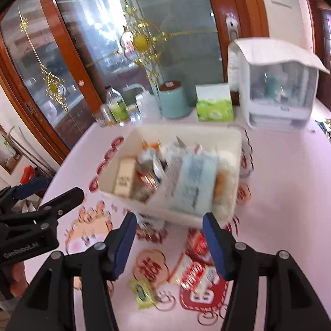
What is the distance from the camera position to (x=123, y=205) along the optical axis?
1.169 feet

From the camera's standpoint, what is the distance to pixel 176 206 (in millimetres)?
285

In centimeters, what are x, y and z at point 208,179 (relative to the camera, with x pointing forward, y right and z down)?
(30.4, 8.6, 2.7)

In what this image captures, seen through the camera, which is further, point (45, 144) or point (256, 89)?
point (45, 144)

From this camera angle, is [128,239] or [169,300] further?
[169,300]

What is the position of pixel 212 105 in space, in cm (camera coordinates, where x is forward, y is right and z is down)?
(49.1, 15.9, -20.9)

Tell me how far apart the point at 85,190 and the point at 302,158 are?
0.703 m

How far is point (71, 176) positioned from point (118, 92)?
0.403 meters

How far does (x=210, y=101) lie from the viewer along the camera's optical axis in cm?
49.8

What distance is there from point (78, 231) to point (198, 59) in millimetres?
717

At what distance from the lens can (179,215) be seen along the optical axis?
9.77 inches

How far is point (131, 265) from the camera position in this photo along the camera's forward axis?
282mm

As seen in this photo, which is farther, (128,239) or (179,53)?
(179,53)

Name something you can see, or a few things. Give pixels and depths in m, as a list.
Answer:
- small green packet (143, 293): 0.224 m
- red-and-white packet (194, 276): 0.237 m

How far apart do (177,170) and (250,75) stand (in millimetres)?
327

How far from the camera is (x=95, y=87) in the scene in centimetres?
65.3

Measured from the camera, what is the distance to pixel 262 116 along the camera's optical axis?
39.5cm

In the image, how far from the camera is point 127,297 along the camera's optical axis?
9.16 inches
